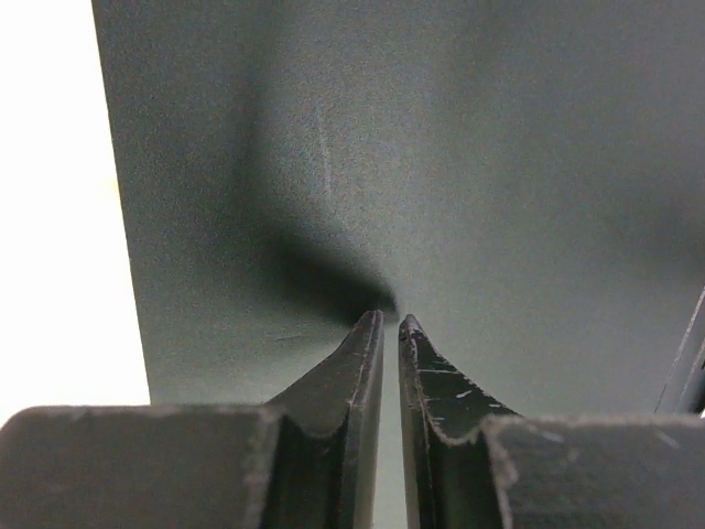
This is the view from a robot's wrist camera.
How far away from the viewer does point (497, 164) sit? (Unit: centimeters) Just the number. 14.4
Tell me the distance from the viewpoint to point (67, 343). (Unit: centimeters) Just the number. 12.3
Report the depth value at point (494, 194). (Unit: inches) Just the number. 5.8
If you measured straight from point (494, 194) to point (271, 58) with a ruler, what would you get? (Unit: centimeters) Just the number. 7.8
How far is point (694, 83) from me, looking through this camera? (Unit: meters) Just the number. 0.158
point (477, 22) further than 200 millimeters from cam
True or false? false
